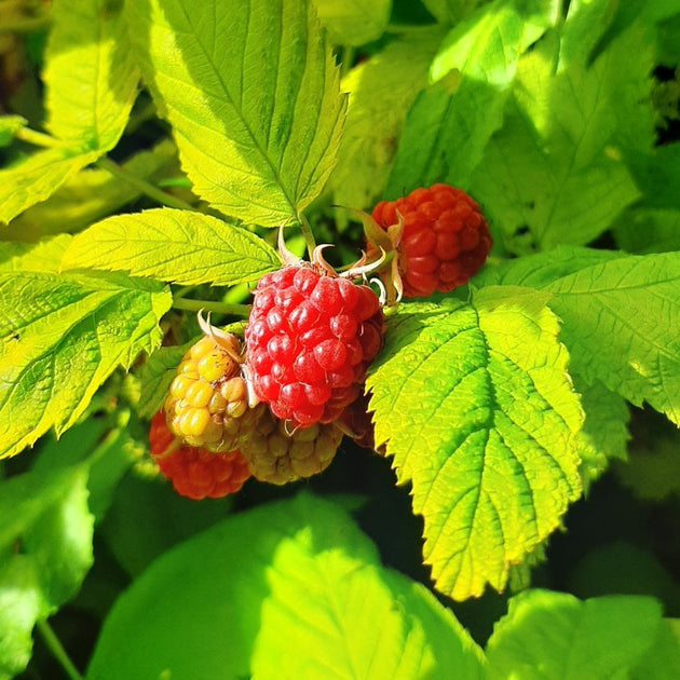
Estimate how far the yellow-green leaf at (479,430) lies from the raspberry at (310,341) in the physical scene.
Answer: 1in.
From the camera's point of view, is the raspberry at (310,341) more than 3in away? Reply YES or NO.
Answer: YES.
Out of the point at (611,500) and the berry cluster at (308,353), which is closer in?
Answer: The berry cluster at (308,353).
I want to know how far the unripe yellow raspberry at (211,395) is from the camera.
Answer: 7in.
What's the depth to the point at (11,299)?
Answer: 7in.
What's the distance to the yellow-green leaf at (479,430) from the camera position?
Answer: 6in.
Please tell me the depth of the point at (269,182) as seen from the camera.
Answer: 7in.
